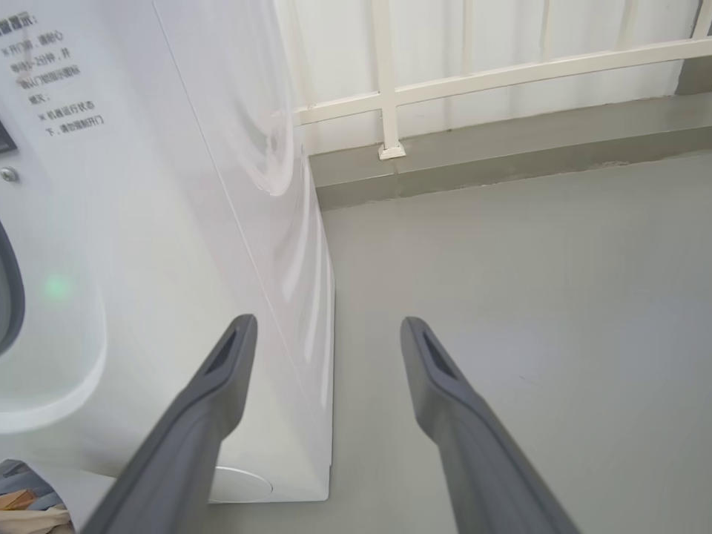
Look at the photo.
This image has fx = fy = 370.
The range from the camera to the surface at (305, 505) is 41.0 centimetres.
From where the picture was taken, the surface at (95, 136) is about 14.1 centimetres away.
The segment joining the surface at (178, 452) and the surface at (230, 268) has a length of 15.5 centimetres.
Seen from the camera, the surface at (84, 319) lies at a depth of 23.1 centimetres.
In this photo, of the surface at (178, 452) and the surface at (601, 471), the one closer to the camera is the surface at (178, 452).
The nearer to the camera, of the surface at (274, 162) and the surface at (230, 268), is the surface at (230, 268).
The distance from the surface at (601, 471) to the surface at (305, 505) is 32.6 centimetres.
